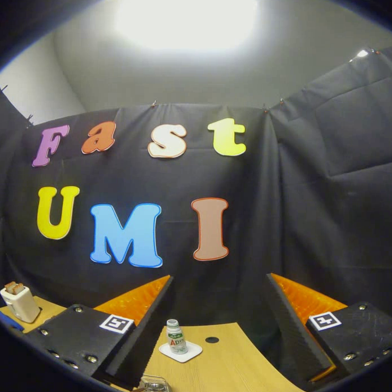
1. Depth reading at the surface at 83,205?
~73 cm.
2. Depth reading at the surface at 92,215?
~72 cm.
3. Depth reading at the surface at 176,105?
~95 cm.
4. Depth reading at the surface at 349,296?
~34 cm.
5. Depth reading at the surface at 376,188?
~35 cm.
